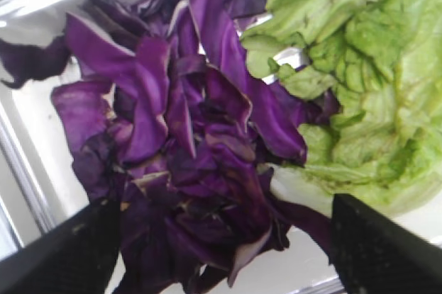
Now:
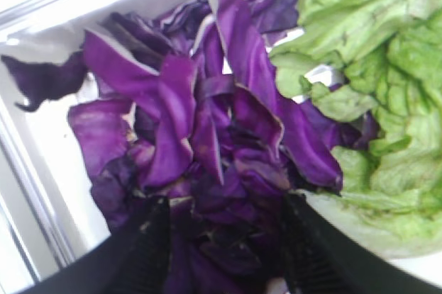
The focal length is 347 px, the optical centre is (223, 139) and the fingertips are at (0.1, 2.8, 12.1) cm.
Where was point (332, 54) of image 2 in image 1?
[295, 35]
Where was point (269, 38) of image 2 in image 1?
[240, 23]
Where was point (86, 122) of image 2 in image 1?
[68, 101]
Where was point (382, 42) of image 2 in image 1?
[341, 24]
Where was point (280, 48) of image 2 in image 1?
[249, 31]
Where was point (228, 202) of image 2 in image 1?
[201, 176]
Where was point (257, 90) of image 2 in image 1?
[228, 71]
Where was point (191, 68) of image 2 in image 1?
[164, 48]
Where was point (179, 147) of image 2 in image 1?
[155, 124]
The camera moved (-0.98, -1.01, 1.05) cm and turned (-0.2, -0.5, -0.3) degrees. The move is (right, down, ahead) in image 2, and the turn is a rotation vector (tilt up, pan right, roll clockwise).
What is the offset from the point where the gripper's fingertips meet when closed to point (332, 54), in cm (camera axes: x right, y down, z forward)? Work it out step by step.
In image 1: (295, 35)
Lens distortion: small
Without the rotation = (295, 35) rotated by (0.2, 0.5, 0.3) degrees = (299, 34)
Disparity in x = 299 - 332 = -33 px
Pixels from centre = 299 - 223 = 76 px
Depth = (focal length · move right - pixels from centre · move ahead) / disparity = (347 · (-0.98) - 76 · 1.05) / (-33) = (-340.06 - 79.8) / (-33) = -419.86 / (-33) = 12.7 cm
Right of the camera = (x - centre x) · depth / focal length = (332 - 223) · 12.7 / 347 = 4.0 cm
Down from the camera = (y - centre y) · depth / focal length = (54 - 139) · 12.7 / 347 = -3.1 cm
Offset = (right, down, depth) - fingertips = (4.0, -3.1, 12.7) - (0.1, 2.8, 12.1) = (3.9, -5.9, 0.6) cm
Between the fingers? no
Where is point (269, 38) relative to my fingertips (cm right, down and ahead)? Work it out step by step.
In image 1: (240, 23)
Lens distortion: small
Without the rotation = (240, 23) rotated by (0.2, 0.5, 0.3) degrees = (244, 22)
Disparity in x = 244 - 269 = -25 px
Pixels from centre = 244 - 223 = 21 px
Depth = (focal length · move right - pixels from centre · move ahead) / disparity = (347 · (-0.98) - 21 · 1.05) / (-25) = (-340.06 - 22.05) / (-25) = -362.11 / (-25) = 14.5 cm
Right of the camera = (x - centre x) · depth / focal length = (269 - 223) · 14.5 / 347 = 1.9 cm
Down from the camera = (y - centre y) · depth / focal length = (38 - 139) · 14.5 / 347 = -4.2 cm
Offset = (right, down, depth) - fingertips = (1.9, -4.2, 14.5) - (0.1, 2.8, 12.1) = (1.8, -7.0, 2.4) cm
Between the fingers? no
